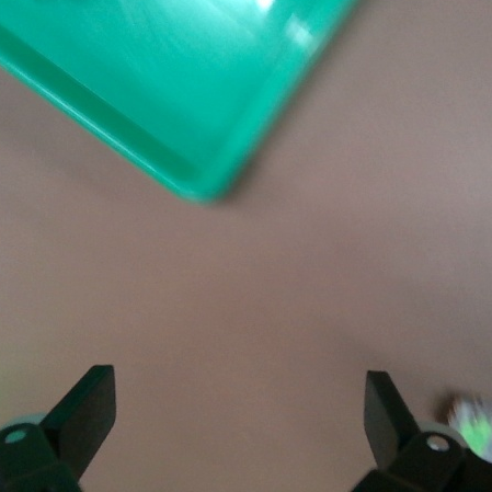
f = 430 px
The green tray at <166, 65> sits 25.3 centimeters from the gripper's fingertips.
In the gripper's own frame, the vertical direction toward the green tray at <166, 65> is up.
